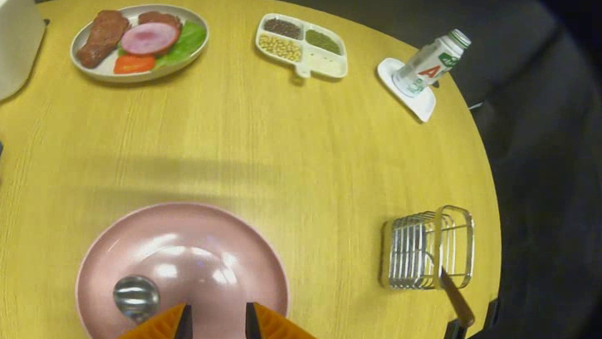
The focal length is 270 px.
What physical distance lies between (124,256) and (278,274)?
0.493 ft

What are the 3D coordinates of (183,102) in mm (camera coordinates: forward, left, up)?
(296, 138, 98)

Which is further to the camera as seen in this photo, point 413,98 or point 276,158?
point 413,98

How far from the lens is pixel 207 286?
0.724 feet

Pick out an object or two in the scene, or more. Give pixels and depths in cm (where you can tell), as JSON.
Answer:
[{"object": "round pink plate", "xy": [220, 242], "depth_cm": 23.7}, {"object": "metal spoon", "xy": [136, 296], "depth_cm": 18.4}, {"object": "wire cutlery holder", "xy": [428, 248]}, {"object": "brown-handled utensil", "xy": [457, 298]}]

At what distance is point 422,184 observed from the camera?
1.340 feet

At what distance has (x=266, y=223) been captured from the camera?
0.906 feet

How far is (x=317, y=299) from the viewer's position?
0.871 feet

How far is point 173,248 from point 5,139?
0.29m

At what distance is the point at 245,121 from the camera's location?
317 mm

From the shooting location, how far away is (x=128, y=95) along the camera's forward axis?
0.27m

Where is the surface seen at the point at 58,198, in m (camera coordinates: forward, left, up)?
(0.191, 0.247, -0.028)

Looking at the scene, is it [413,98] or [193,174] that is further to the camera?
[413,98]

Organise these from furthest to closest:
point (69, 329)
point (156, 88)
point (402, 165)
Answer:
1. point (402, 165)
2. point (156, 88)
3. point (69, 329)

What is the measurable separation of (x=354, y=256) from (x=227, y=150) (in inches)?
8.18

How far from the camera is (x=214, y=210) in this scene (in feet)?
0.77

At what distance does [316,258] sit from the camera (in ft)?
0.93

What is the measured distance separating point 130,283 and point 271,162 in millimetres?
213
